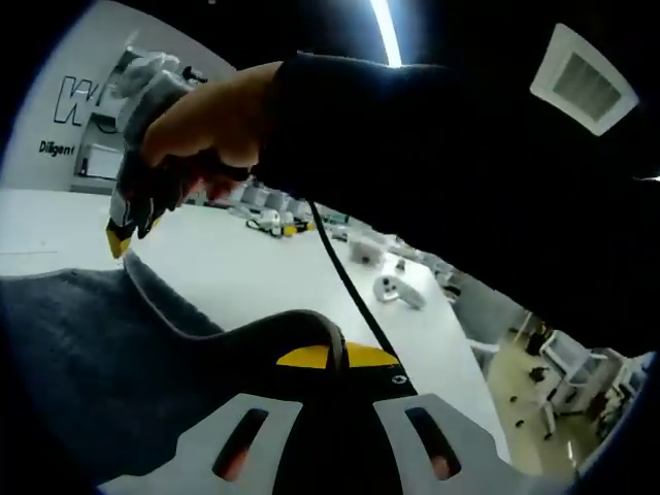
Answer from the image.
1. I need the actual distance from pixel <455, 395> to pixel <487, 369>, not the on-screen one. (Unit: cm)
~52.5 cm
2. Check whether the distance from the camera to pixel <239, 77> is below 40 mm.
No
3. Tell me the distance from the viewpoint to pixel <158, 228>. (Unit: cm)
~39.9 cm
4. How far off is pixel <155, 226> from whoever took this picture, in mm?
~402 mm
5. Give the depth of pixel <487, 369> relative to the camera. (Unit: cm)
~48.9 cm
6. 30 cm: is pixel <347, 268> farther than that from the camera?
Yes
